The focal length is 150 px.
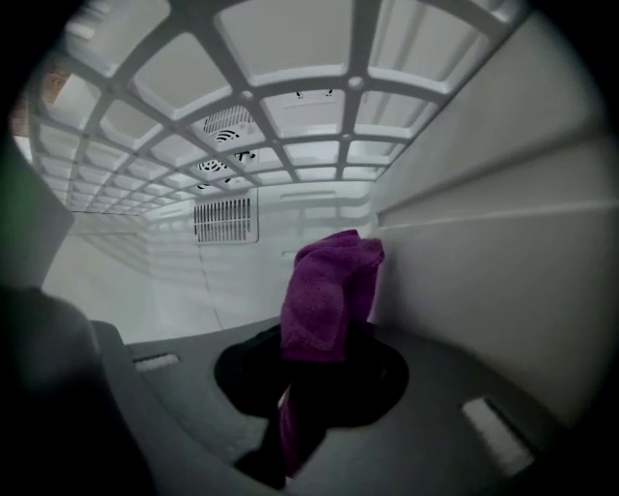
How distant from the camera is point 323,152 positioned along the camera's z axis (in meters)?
0.118

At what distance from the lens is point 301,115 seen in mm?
118

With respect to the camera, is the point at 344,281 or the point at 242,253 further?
the point at 242,253

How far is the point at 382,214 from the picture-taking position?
4.17 inches

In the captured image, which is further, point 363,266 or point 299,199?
point 299,199

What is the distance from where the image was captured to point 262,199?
14.8cm

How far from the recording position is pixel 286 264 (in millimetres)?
148

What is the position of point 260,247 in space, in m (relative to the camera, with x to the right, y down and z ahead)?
(-0.056, 0.002, 0.151)

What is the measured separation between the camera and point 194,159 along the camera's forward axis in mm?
63

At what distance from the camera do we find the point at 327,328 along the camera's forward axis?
0.075 meters

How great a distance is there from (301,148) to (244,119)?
88mm

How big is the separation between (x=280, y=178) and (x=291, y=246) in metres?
0.065

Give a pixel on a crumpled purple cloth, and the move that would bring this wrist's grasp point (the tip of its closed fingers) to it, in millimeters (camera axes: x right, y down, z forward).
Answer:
(329, 286), offset (17, -28, -20)

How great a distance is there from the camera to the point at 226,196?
5.98 inches

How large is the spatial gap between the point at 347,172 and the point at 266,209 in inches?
3.48

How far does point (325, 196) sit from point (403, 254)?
3.65 inches

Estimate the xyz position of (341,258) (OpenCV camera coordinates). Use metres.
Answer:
(0.019, 0.008, 0.098)

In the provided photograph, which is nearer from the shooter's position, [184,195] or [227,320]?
[184,195]
